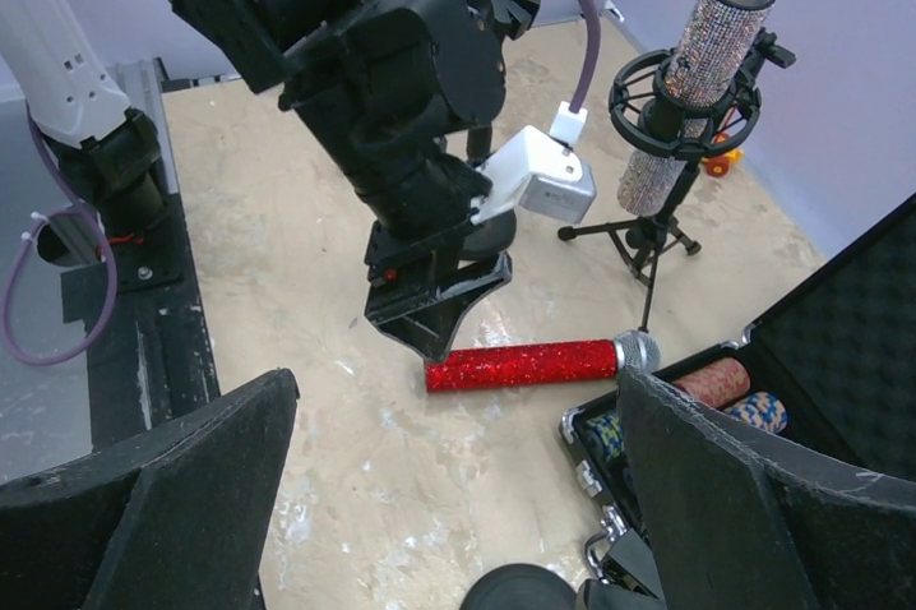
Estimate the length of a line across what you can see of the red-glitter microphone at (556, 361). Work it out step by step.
Physical size ≈ 22.4 cm
Edge pixels: (425, 376), (658, 350)
Size in the image = sqrt((658 - 425)^2 + (376 - 350)^2) = 234 px
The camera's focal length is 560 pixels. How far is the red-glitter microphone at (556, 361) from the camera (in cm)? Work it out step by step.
Depth = focal length * physical size / size in the image = 560 * 22.4 / 234 = 53.6 cm
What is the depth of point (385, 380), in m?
0.544
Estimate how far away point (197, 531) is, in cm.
9.3
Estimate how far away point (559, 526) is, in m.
0.483
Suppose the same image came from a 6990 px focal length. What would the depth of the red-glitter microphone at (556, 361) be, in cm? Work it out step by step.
Depth = focal length * physical size / size in the image = 6990 * 22.4 / 234 = 669.1 cm
